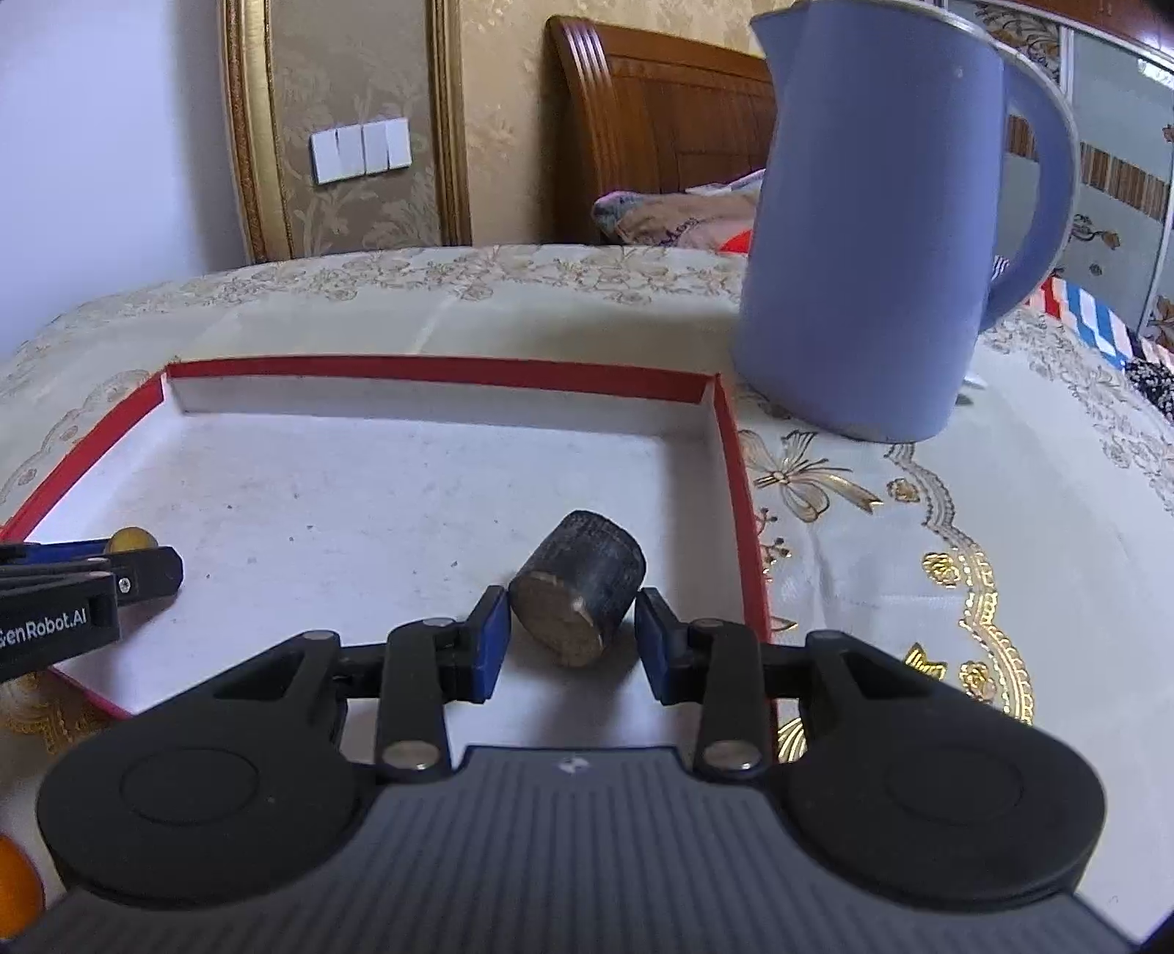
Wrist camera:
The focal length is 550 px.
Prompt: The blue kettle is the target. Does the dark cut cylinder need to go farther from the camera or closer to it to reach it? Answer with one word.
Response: farther

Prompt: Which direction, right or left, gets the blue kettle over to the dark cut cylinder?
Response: left

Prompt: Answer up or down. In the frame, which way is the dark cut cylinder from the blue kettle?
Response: down

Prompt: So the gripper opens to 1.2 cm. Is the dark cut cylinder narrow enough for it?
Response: no

